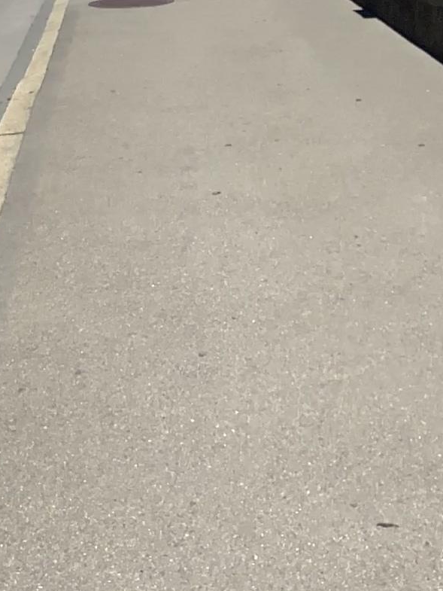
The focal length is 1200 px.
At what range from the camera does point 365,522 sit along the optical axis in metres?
2.44

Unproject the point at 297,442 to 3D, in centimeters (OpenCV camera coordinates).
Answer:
(17, 34, 275)

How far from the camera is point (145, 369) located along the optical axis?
124 inches

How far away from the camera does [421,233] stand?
4015 mm

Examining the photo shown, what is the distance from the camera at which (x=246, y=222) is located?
165 inches

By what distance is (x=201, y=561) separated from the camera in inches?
91.7

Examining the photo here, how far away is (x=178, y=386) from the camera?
3.05 metres

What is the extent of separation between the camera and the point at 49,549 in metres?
2.39

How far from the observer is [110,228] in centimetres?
420

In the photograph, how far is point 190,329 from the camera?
3.37m
